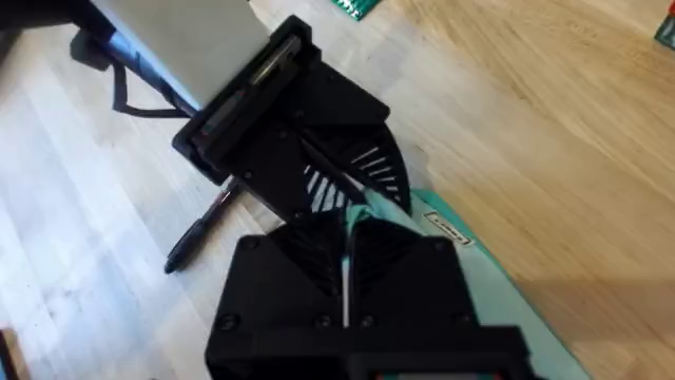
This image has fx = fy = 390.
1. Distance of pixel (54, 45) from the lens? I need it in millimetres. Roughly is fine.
About 519 mm
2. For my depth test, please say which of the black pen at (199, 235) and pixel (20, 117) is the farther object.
Pixel (20, 117)
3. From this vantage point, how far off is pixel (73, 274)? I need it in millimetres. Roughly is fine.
About 397 mm
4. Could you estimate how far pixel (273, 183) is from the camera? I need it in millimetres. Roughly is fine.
About 206 mm
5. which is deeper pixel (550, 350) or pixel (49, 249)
Pixel (49, 249)
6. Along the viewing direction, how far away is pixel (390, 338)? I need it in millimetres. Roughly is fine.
About 99 mm
